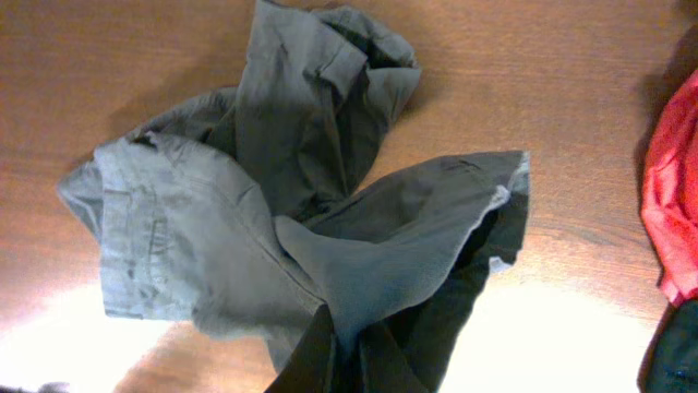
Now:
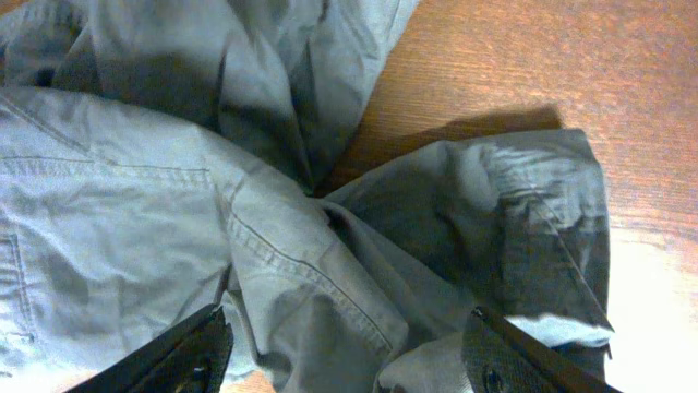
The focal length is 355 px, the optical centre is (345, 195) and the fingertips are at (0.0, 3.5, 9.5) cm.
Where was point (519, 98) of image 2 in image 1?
[466, 149]
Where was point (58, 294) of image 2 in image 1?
[182, 254]
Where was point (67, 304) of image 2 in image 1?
[186, 261]
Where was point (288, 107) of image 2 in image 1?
[337, 150]
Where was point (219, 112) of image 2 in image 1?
[298, 152]
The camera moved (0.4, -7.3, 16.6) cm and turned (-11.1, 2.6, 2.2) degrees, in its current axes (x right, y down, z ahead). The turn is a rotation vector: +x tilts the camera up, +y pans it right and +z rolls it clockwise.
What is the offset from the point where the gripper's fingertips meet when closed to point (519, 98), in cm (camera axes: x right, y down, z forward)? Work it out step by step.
Same point in image 1: (466, 149)
Lens distortion: small
Without the rotation = (466, 149) rotated by (11.1, -2.6, -2.2) degrees = (450, 73)
Parallax in x = 450 - 519 = -69 px
Pixels from centre = 450 - 345 = 105 px
Depth = (focal length × move right - pixels from centre × move ahead) / parallax = (355 × 0.4 - 105 × 16.6) / (-69) = (142 - 1743) / (-69) = -1601 / (-69) = 23.2 cm
Right of the camera = (x - centre x) × depth / focal length = (519 - 345) × 23.2 / 355 = 11.4 cm
Down from the camera = (y - centre y) × depth / focal length = (98 - 195) × 23.2 / 355 = -6.3 cm
From the fingertips = (right, down, depth) - fingertips = (11.4, -6.3, 23.2) - (0.0, 3.5, 9.5) = (11.4, -9.8, 13.7) cm
If I closed now, would that point be between the fingertips? no
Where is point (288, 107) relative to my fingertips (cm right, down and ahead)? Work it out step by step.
Same point in image 1: (337, 150)
Lens distortion: small
Without the rotation = (337, 150) rotated by (11.1, -2.6, -2.2) degrees = (317, 78)
Parallax in x = 317 - 288 = 29 px
Pixels from centre = 317 - 345 = -28 px
Depth = (focal length × move right - pixels from centre × move ahead) / parallax = (355 × 0.4 - (-28) × 16.6) / 29 = (142 - (-464.8)) / 29 = 606.8 / 29 = 20.9 cm
Right of the camera = (x - centre x) × depth / focal length = (288 - 345) × 20.9 / 355 = -3.4 cm
Down from the camera = (y - centre y) × depth / focal length = (107 - 195) × 20.9 / 355 = -5.2 cm
From the fingertips = (right, down, depth) - fingertips = (-3.4, -5.2, 20.9) - (0.0, 3.5, 9.5) = (-3.4, -8.7, 11.4) cm
If I closed now, would that point be between the fingertips? no
